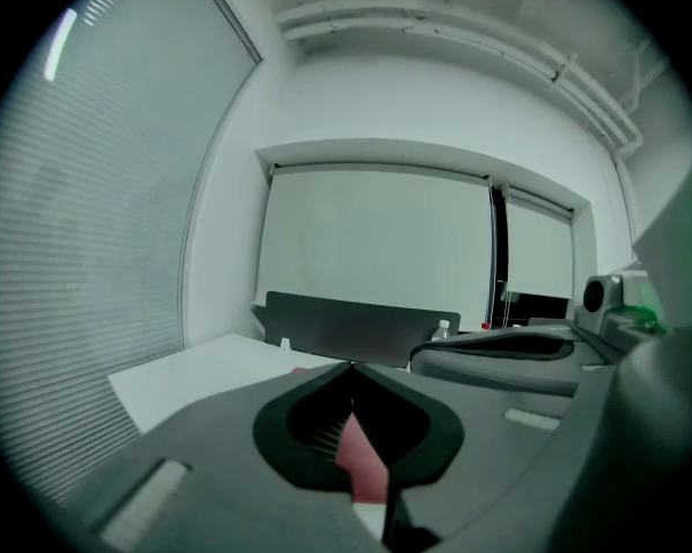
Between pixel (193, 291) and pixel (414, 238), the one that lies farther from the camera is pixel (414, 238).
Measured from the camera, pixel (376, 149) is 30.3 inches away.
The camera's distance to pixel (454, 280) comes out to 30.6 inches.
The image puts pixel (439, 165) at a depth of 30.9 inches.
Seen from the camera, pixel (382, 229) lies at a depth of 33.2 inches.
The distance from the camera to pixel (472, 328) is 29.5 inches.
